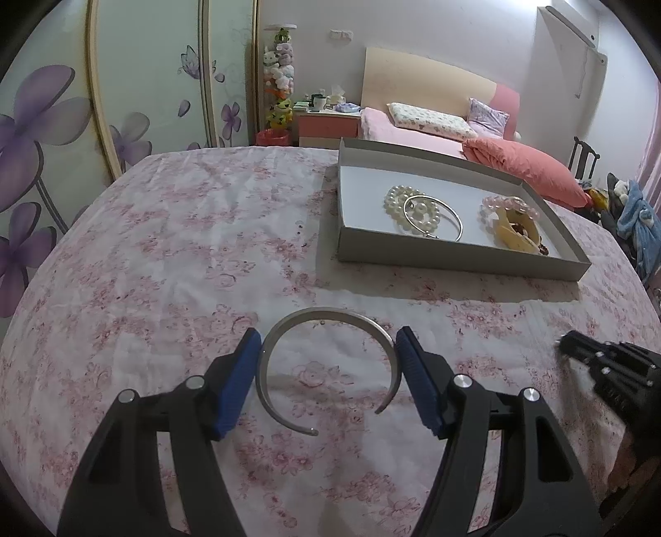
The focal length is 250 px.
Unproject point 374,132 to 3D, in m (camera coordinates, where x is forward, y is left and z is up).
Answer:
(1.355, -0.268, 0.824)

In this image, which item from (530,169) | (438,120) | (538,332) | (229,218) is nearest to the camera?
(538,332)

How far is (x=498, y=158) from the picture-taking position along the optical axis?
3.117 ft

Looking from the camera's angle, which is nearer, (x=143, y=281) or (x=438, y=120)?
(x=143, y=281)

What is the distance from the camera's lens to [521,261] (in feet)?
0.623

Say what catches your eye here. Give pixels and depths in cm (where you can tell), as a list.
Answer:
- thin silver hoop (456,217)
- silver open bangle (330,312)
- pink floral cloth (186,248): 20.3 cm
- grey tray (454,258): 19.3 cm
- yellow bangle (512,240)
- pearl bracelet (396,198)

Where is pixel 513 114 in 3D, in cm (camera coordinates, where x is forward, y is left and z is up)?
(153.3, -167.8, 141.7)

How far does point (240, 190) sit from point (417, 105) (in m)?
2.066

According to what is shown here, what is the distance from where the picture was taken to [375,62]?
147.0cm

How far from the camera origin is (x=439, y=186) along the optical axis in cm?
31.3

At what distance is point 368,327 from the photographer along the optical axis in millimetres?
123

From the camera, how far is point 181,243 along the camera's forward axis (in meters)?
0.206

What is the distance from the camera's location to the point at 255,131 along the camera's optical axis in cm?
186.1

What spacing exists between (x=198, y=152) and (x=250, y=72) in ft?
5.831

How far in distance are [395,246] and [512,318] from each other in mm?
123

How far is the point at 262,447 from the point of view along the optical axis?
0.108 metres

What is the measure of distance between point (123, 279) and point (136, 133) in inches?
34.69

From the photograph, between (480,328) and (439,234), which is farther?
(439,234)
